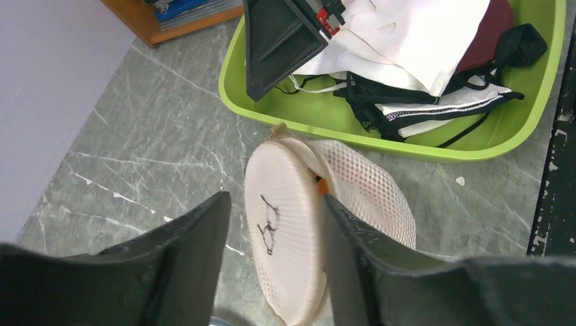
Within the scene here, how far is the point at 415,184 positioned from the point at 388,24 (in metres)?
0.178

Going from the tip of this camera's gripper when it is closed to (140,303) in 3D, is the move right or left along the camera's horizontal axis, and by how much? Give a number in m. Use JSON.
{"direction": "left", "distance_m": 0.022}

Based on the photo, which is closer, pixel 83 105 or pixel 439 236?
pixel 439 236

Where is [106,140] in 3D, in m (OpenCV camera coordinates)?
(-0.324, -0.043, 0.521)

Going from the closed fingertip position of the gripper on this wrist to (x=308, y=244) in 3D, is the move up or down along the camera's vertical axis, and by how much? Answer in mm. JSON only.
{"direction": "down", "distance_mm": 39}

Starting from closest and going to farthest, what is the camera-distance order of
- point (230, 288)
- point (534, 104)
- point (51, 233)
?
point (534, 104)
point (230, 288)
point (51, 233)

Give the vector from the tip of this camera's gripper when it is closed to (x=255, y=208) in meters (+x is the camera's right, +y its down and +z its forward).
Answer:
(-0.024, 0.024, 0.130)

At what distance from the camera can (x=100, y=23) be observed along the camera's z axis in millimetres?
537

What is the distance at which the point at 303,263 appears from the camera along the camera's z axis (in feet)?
0.699

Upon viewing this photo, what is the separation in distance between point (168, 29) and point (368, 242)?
1.923ft

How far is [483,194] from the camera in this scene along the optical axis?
1.043 ft

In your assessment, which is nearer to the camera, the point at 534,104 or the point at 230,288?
the point at 534,104

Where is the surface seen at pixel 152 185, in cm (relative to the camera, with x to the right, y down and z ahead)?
(-21.0, 3.3, 45.6)

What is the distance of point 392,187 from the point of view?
265mm

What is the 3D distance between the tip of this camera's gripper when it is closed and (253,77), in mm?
126

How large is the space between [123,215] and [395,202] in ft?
1.326

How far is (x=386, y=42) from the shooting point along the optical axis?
11.05 inches

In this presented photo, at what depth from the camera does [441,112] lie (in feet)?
0.900

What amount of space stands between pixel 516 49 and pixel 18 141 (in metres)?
0.700

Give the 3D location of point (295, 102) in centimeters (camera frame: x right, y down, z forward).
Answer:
(1.2, -8.9, 41.9)

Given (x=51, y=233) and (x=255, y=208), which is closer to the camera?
(x=255, y=208)

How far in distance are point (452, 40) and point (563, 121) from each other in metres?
0.185

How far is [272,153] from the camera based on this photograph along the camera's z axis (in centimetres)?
24.0

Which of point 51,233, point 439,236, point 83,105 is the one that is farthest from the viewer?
point 83,105

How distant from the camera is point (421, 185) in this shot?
340 mm

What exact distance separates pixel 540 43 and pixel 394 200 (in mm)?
208

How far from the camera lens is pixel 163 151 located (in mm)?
474
